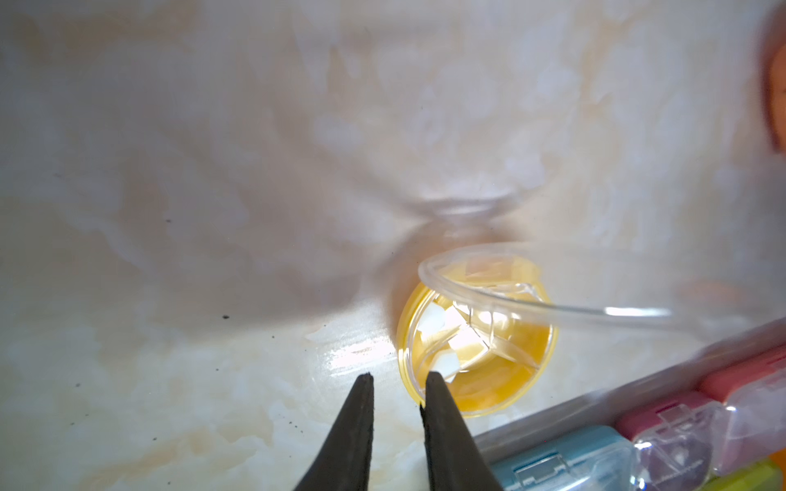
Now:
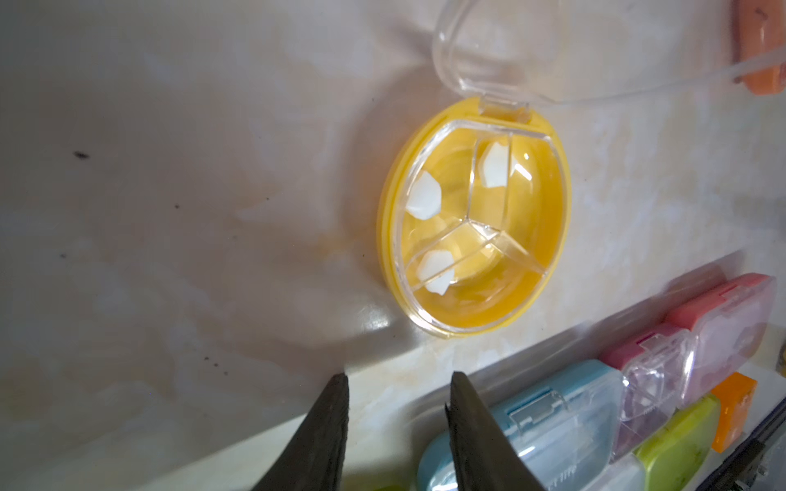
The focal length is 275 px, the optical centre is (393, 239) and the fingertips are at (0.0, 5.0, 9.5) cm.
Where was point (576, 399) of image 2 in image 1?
[579, 465]
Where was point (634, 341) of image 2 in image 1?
[654, 410]
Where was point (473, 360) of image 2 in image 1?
[484, 423]
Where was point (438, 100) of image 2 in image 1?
[442, 242]
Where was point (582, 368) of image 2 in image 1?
[591, 433]
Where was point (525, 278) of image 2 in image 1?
[523, 369]
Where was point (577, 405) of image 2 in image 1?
[579, 471]
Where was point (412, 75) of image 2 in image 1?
[421, 230]
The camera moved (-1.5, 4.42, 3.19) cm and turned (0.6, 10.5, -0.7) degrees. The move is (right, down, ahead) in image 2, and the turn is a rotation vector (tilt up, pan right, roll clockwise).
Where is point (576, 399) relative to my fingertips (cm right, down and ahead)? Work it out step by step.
Match in image 1: (579, 465)
Lens distortion: small
Corrected for the turn = (579, 465) rotated by (-0.6, -10.5, 0.7) degrees = (512, 450)
Disparity in x = 512 − 576 = -64 px
Pixels from centre = 512 − 393 = 119 px
Depth = (focal length × move right − pixels from centre × move ahead) ÷ disparity = (275 × (-1.5) − 119 × 3.19) ÷ (-64) = (-412.5 − 379.61) ÷ (-64) = -792.11 ÷ (-64) = 12.4 cm
Right of the camera ≈ 8.2 cm
Down from the camera ≈ 6.8 cm
Offset = (right, down, depth) − fingertips = (8.2, 6.8, 12.4) − (0.0, 5.0, 9.5) = (8.2, 1.8, 2.9) cm
If I closed now, would that point be between the fingertips? no
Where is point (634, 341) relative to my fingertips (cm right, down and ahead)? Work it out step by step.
Match in image 1: (654, 410)
Lens distortion: small
Corrected for the turn = (654, 410) rotated by (-0.6, -10.5, 0.7) degrees = (571, 393)
Disparity in x = 571 − 634 = -63 px
Pixels from centre = 571 − 393 = 178 px
Depth = (focal length × move right − pixels from centre × move ahead) ÷ disparity = (275 × (-1.5) − 178 × 3.19) ÷ (-63) = (-412.5 − 567.82) ÷ (-63) = -980.32 ÷ (-63) = 15.6 cm
Right of the camera ≈ 13.7 cm
Down from the camera ≈ 5.5 cm
Offset = (right, down, depth) − fingertips = (13.7, 5.5, 15.6) − (0.0, 5.0, 9.5) = (13.7, 0.5, 6.1) cm
If I closed now, would that point be between the fingertips? no
